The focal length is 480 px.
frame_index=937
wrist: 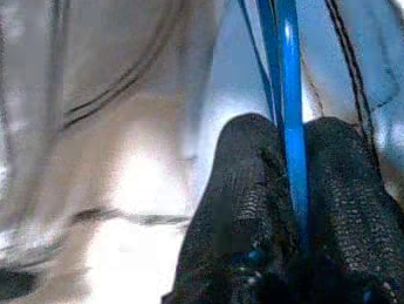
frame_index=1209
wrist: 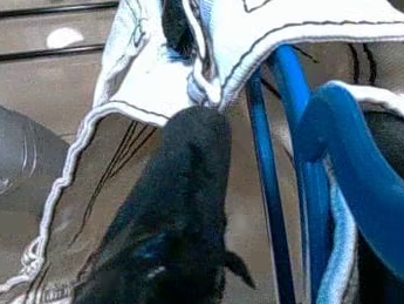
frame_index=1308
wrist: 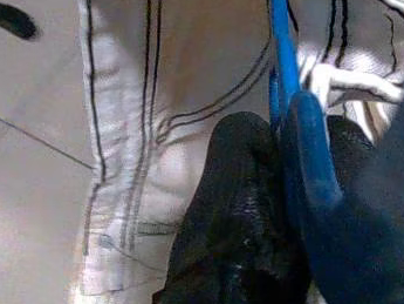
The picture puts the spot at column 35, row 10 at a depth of 901 mm.
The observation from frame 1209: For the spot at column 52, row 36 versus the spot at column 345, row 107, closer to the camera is the spot at column 345, row 107.
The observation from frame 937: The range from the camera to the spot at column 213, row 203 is 69 mm.
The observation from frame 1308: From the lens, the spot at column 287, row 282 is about 73 mm away.
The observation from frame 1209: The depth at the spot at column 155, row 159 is 80 mm.
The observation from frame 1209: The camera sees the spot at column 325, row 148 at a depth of 69 mm.
